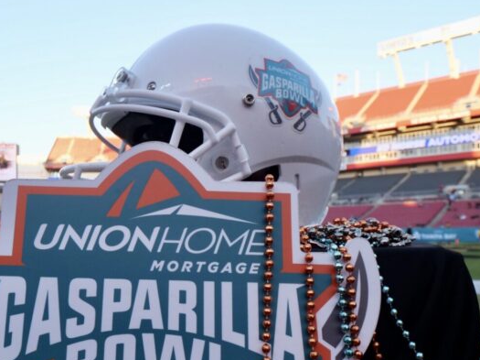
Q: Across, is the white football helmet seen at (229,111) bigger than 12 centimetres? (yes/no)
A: yes
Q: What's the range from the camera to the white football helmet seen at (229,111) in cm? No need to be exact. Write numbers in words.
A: seventy-four centimetres
